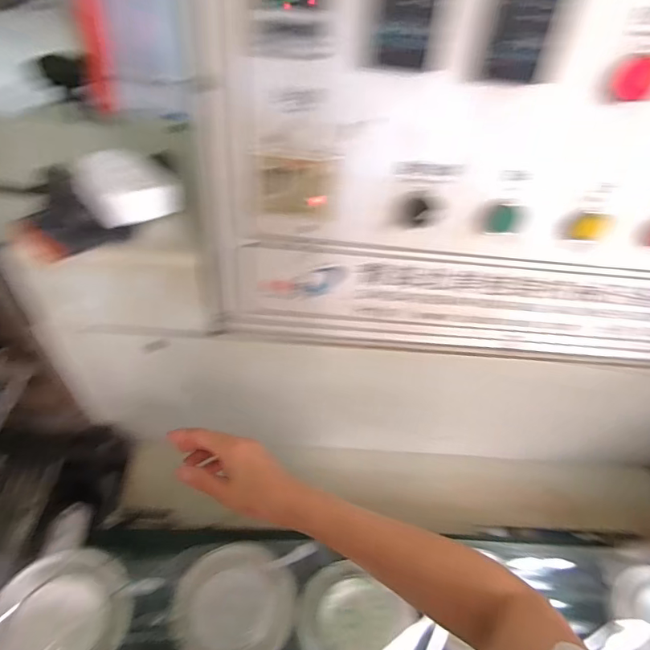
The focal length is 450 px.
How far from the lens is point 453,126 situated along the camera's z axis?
0.37 m

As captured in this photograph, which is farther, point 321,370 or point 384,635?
point 321,370

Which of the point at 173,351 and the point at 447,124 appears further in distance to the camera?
the point at 173,351

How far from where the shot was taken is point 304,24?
0.33 metres

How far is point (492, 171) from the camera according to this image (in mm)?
390

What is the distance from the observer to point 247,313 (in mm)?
480

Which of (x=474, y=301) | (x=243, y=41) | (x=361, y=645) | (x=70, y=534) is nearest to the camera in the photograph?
(x=243, y=41)

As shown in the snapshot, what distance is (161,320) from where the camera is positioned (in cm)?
48.3

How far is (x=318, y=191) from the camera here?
1.317 ft

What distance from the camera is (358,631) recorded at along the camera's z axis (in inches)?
15.47

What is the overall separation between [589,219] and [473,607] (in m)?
0.35

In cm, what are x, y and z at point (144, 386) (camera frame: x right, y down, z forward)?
(-22.0, 7.8, 55.0)

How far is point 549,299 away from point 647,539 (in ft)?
1.25

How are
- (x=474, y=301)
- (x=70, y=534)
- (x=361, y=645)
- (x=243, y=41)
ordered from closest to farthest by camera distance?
(x=243, y=41) → (x=361, y=645) → (x=474, y=301) → (x=70, y=534)

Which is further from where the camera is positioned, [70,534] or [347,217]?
[70,534]

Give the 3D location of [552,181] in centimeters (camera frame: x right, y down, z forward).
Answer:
(18.8, -11.5, 39.3)

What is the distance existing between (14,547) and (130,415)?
198mm

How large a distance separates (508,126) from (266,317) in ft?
0.90

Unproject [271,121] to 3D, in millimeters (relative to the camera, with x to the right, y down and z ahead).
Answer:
(-41, -151, 373)

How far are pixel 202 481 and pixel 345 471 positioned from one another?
11.42 inches

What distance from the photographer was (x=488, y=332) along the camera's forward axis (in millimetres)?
495

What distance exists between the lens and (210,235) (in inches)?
16.71

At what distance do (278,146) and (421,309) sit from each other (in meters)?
0.21
